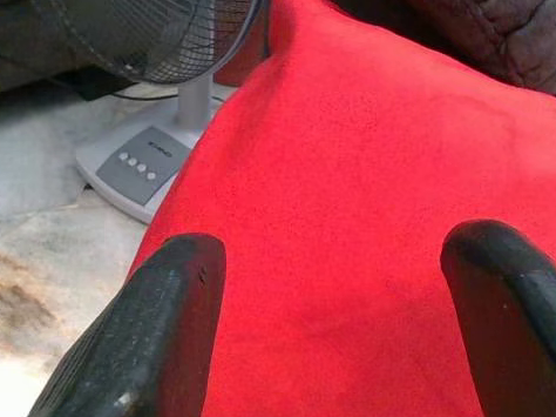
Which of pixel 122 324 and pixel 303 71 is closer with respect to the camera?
pixel 122 324

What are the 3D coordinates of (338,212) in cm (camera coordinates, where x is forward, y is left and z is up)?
(22.6, -2.9, -0.2)

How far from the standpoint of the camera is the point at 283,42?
0.960 feet

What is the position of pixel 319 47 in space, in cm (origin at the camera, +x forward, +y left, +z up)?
(25.5, -2.2, 8.6)

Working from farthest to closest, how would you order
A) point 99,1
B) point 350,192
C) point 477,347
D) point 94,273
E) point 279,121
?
point 94,273 > point 99,1 > point 279,121 > point 350,192 > point 477,347

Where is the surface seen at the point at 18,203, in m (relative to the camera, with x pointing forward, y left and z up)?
(0.682, 0.365, 0.006)

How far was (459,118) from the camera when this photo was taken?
216 mm

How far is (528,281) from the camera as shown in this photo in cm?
7.0

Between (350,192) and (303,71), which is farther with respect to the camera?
(303,71)

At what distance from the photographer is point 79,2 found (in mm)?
449

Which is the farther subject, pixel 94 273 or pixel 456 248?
pixel 94 273

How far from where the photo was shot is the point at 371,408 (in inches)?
7.99

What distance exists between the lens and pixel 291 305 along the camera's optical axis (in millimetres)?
227

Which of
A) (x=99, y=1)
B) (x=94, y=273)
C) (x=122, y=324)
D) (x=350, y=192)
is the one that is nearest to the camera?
(x=122, y=324)

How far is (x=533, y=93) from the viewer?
0.235 m

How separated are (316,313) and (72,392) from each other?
0.171m

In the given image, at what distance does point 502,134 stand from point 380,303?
94 millimetres

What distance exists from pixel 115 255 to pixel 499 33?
1.781 ft

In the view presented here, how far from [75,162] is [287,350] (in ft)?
1.918

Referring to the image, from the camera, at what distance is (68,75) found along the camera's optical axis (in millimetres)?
794

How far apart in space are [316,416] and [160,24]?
1.305ft

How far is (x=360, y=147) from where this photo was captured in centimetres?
22.8

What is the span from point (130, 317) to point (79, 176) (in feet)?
2.352
